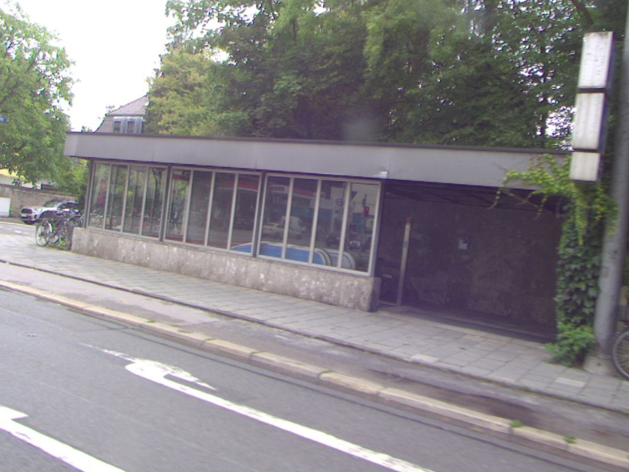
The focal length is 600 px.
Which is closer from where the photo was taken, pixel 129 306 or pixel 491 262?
pixel 129 306

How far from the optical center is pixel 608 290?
8380 millimetres

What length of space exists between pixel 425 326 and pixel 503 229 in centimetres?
460

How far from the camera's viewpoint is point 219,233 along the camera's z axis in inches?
733

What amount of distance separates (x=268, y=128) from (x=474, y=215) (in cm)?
554

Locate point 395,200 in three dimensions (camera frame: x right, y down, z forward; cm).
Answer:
(207, -87, 1553)

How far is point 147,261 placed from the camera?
14.5m

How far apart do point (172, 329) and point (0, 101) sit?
36579mm

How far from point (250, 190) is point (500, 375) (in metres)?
11.7

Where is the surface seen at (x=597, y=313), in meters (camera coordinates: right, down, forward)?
(4.09, 1.08, 8.67)

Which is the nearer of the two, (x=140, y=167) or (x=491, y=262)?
(x=491, y=262)

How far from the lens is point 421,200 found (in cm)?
1510

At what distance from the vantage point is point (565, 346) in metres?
8.88

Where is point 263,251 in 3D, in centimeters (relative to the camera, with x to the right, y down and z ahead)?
(-111, 33, 1313)

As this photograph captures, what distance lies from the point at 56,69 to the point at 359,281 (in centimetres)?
3238

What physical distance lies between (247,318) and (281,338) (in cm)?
116

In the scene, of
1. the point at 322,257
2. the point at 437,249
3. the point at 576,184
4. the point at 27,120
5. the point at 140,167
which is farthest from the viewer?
the point at 27,120

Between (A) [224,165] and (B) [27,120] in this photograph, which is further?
(B) [27,120]

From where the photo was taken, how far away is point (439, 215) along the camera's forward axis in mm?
14846

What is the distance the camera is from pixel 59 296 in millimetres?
9530

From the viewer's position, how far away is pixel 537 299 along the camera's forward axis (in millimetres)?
13483

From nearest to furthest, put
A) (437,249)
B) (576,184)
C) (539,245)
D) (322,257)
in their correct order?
(576,184)
(322,257)
(539,245)
(437,249)

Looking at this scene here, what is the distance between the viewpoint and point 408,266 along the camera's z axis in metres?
13.1
